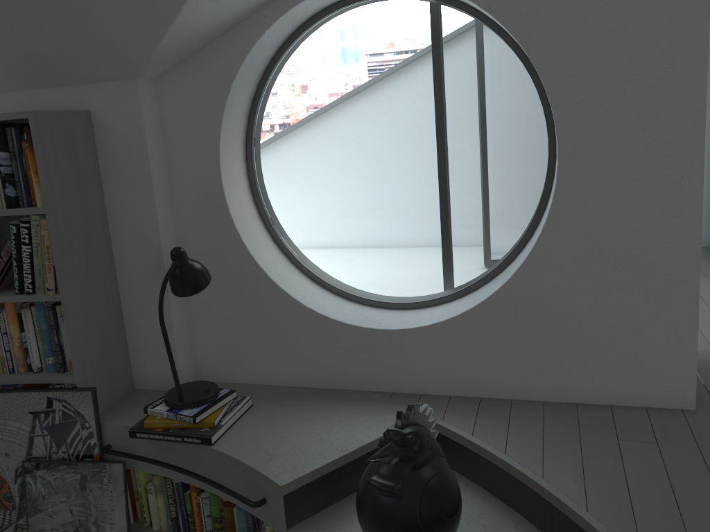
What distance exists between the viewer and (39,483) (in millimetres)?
2722

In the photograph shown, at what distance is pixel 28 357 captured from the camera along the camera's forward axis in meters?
2.81

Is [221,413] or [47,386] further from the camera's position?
[47,386]

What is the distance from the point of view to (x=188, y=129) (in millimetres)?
2816

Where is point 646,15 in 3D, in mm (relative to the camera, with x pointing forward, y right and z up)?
(2188, 1038, 827)

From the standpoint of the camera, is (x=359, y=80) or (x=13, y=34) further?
(x=359, y=80)

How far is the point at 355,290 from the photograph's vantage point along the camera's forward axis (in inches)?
804

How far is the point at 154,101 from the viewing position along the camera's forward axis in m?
2.80

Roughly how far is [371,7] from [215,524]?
3383cm

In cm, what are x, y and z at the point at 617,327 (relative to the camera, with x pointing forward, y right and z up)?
(245, 104, -32)

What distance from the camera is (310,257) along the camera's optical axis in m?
23.0

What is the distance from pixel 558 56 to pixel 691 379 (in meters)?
1.36

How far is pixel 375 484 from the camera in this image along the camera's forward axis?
5.66 feet

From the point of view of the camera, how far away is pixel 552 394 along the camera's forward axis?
2582mm

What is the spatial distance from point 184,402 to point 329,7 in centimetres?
184

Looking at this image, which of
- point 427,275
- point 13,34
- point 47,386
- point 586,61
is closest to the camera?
point 586,61

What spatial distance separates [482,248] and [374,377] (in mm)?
37211

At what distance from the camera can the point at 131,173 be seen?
2.80m

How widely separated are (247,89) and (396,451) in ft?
6.04

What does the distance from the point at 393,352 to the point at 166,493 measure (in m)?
1.18

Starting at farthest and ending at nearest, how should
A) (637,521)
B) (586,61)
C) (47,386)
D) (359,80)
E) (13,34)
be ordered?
(359,80), (47,386), (13,34), (586,61), (637,521)

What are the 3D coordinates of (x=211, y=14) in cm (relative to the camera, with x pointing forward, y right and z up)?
(241, -56, 92)

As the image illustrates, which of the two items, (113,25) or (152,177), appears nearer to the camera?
(113,25)
